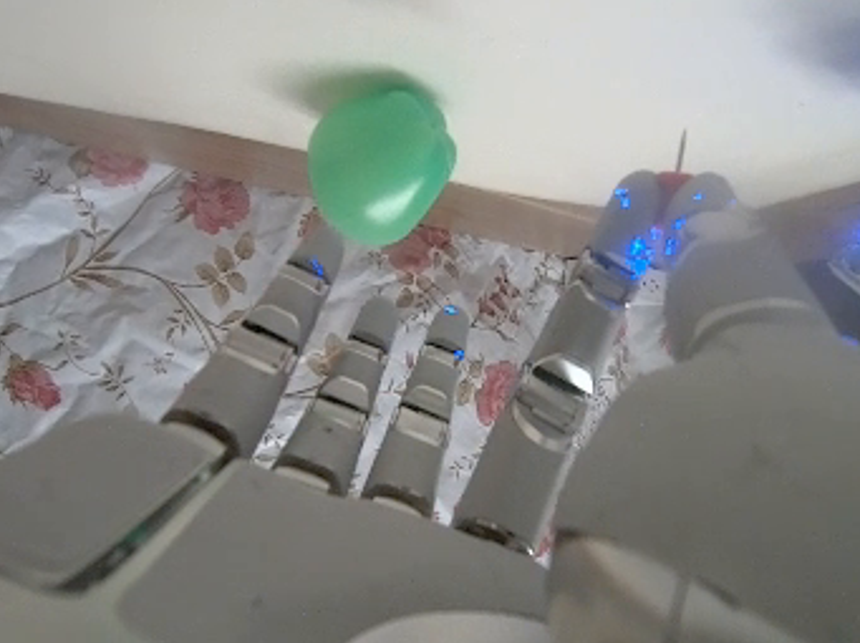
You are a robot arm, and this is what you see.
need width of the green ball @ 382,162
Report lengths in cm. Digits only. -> 7.2
